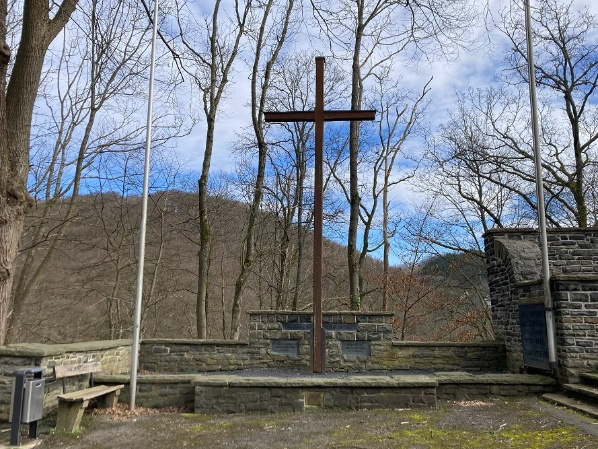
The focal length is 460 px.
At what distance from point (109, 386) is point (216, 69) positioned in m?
10.1

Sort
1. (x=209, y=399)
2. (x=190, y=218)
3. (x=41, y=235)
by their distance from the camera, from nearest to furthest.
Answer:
(x=209, y=399)
(x=41, y=235)
(x=190, y=218)

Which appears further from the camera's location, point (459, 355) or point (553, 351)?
point (459, 355)

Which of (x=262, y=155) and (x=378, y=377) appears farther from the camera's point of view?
(x=262, y=155)

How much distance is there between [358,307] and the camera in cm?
1187

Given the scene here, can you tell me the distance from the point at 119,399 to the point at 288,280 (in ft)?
44.6

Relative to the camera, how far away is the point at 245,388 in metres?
6.47

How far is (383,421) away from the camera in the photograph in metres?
5.71

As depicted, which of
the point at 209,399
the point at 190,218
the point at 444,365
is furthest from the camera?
the point at 190,218

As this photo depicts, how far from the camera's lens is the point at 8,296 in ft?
21.8

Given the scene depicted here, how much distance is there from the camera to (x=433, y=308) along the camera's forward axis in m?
19.9

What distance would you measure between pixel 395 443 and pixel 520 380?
3117 mm

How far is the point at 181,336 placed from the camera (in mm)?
20449

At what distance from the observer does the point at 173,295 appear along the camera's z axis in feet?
65.2

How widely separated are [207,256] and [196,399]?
21.8ft

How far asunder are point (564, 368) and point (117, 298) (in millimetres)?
12623

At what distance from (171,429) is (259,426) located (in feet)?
3.47

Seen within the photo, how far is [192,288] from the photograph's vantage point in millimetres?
19641

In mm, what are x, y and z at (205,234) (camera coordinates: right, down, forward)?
(-2481, 267, 12332)

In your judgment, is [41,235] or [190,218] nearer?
[41,235]

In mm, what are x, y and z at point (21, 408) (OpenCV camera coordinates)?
(-2974, 1978, 5019)

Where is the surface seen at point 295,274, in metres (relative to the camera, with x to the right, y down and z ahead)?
(-0.18, 2.61, 24.30)

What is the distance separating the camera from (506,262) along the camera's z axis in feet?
31.1
